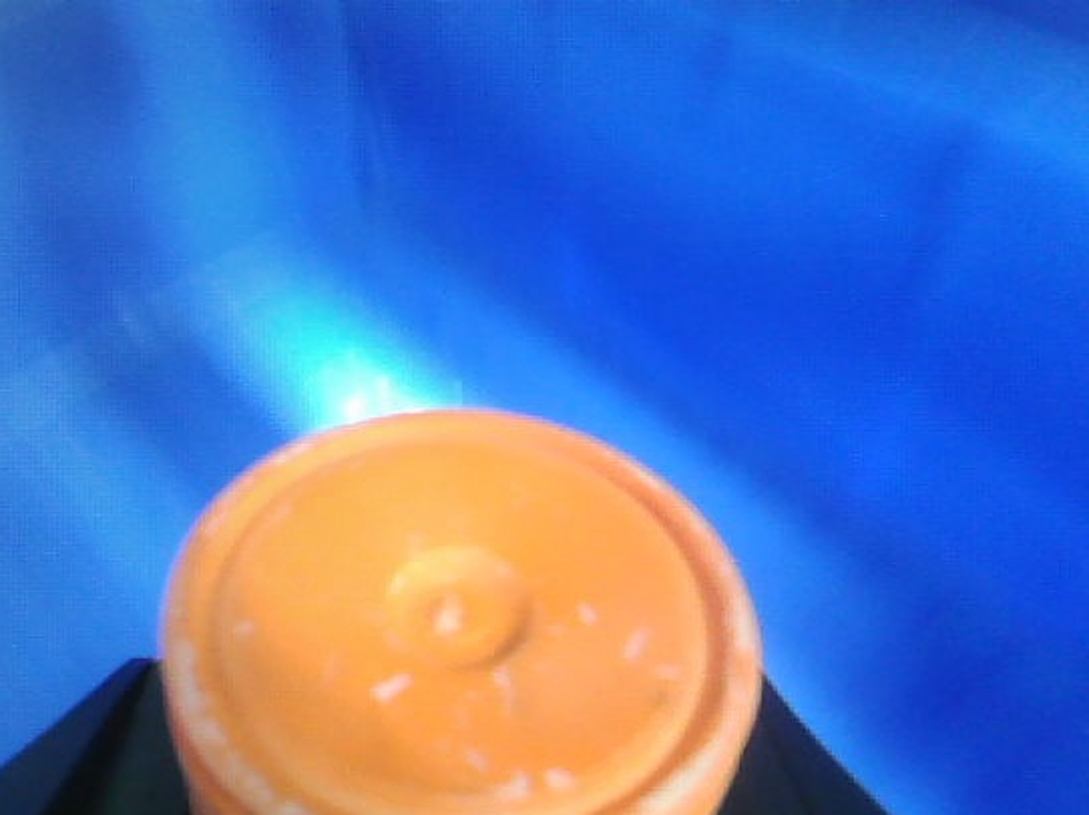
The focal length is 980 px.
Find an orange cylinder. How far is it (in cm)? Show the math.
Pixel: (461, 661)
Edges: (165, 686), (758, 686)
Apparent size = 758 - 165 = 593 px
True size ≈ 4.6 cm
Distance from the camera = focal length · true size / apparent size = 980 · 4.6 / 593 = 7.6 cm
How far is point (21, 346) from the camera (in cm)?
37.5
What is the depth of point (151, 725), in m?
0.095
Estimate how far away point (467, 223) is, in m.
0.381
